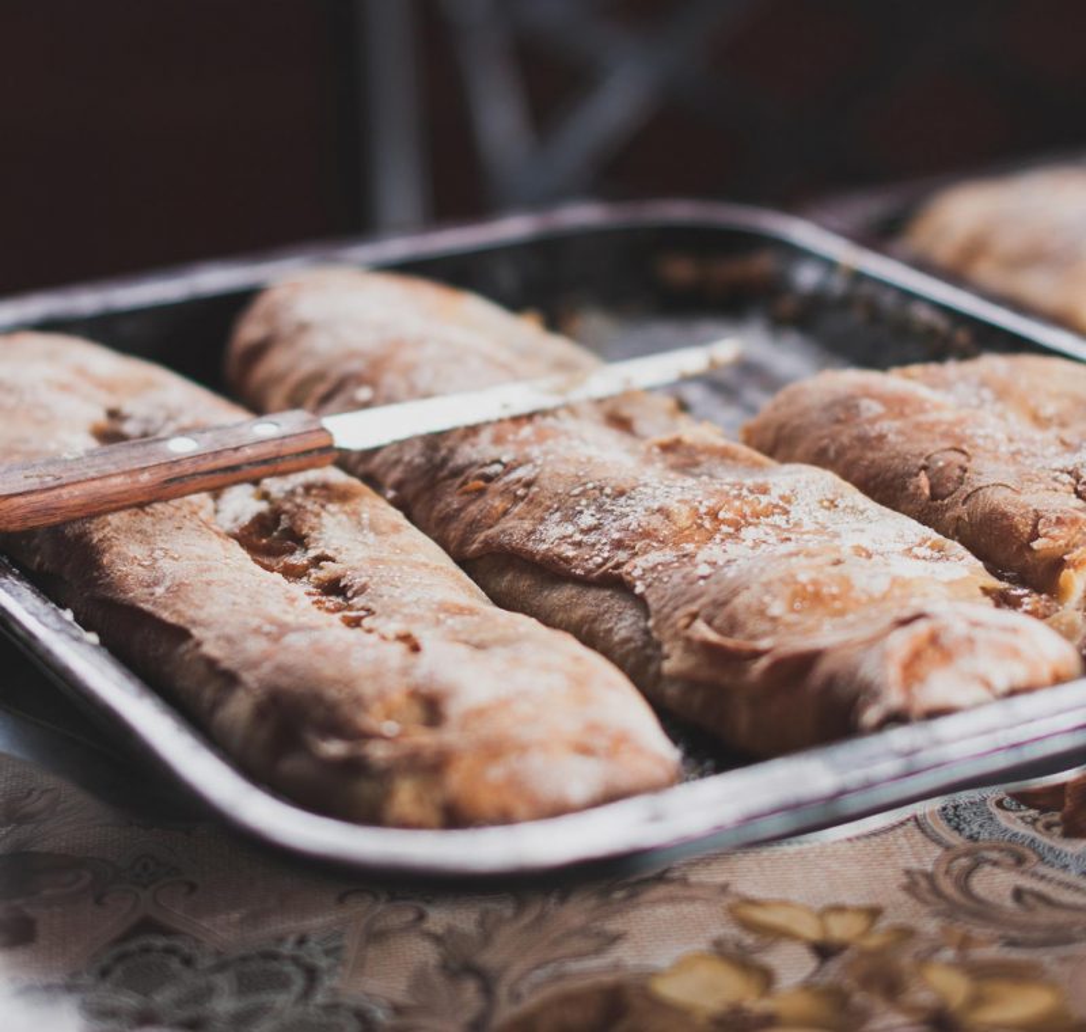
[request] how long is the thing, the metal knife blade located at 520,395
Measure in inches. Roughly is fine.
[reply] 5 in
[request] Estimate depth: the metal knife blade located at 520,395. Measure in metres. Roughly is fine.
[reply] 0.68 m
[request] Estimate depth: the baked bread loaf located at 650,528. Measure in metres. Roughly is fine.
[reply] 0.61 m
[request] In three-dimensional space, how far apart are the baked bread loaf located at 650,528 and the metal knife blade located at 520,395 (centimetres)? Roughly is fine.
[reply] 9 cm
